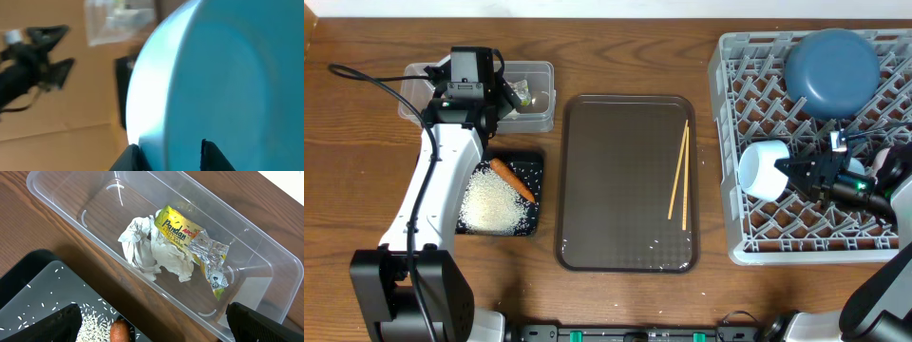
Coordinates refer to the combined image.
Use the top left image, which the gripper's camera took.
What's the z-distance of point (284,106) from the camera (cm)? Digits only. 16.4
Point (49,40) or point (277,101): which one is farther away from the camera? point (49,40)
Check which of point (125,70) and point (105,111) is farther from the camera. point (105,111)
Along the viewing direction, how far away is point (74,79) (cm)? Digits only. 113.9
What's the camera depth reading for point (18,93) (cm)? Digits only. 53.2
